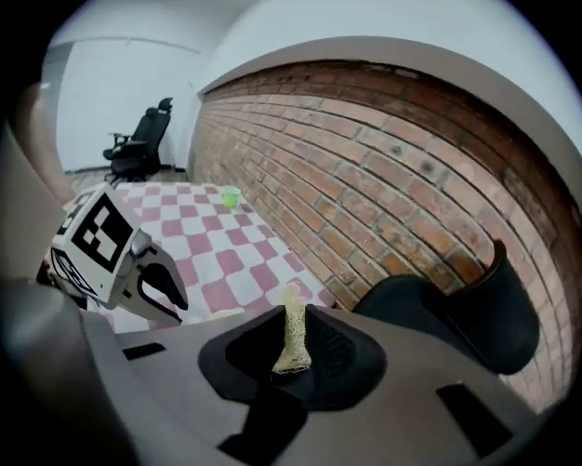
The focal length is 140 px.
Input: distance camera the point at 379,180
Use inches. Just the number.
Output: 12.4
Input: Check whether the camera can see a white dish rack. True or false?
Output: false
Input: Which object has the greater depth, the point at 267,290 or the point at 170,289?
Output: point at 267,290
